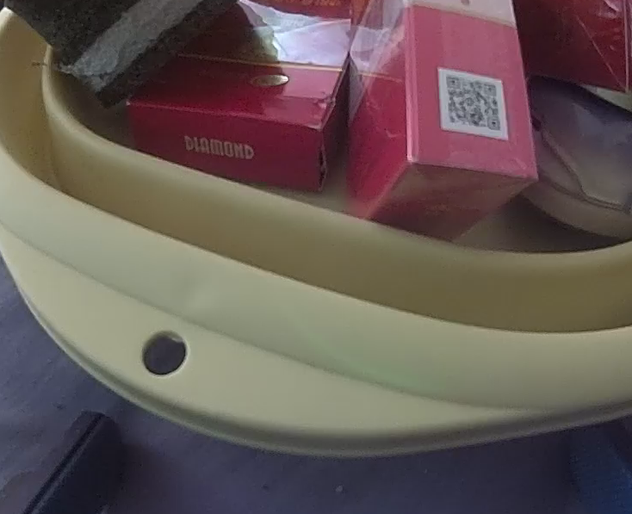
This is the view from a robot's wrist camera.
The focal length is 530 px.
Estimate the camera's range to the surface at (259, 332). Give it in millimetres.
69
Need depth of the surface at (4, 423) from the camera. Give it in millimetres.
113
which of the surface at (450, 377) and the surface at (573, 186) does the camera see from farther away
surface at (573, 186)
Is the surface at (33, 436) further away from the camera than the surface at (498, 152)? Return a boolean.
True
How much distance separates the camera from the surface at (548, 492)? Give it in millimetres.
103
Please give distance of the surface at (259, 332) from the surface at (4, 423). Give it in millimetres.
91
